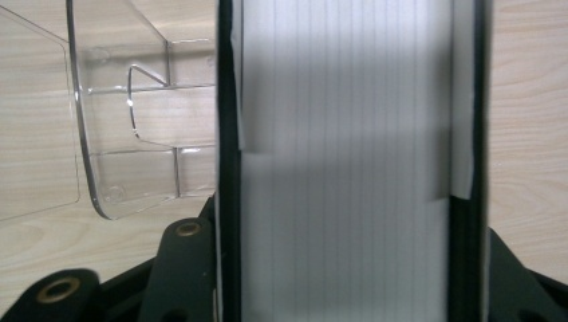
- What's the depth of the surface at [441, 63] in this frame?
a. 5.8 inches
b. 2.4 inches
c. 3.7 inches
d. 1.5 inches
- b. 2.4 inches
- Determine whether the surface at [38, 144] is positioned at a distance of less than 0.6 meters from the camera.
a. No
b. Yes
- b. Yes
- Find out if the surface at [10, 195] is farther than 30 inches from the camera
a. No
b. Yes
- a. No
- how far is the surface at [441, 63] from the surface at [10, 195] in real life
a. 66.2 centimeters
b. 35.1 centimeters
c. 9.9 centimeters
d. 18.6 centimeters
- b. 35.1 centimeters
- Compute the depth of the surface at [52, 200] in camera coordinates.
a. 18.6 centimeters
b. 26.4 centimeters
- b. 26.4 centimeters
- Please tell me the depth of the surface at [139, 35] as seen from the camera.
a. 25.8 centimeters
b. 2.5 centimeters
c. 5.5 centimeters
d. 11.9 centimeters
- a. 25.8 centimeters
